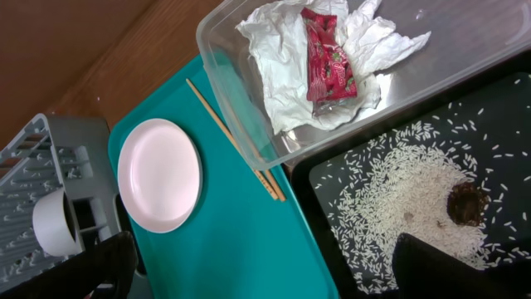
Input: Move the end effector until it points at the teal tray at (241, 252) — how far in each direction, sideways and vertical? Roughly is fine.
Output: Left: 1 inch, down: 9 inches
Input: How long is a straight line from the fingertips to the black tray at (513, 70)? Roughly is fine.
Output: 12 inches
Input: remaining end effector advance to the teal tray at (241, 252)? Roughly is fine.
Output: 9 inches
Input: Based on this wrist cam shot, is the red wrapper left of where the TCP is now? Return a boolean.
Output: False
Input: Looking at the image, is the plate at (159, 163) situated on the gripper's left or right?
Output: Left
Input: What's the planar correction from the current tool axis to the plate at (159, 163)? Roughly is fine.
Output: Left: 7 inches, down: 6 inches
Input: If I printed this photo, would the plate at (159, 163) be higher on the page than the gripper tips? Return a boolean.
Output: True
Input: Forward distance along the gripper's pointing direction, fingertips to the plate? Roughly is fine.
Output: 13 inches
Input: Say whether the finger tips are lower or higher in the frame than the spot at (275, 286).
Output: Higher
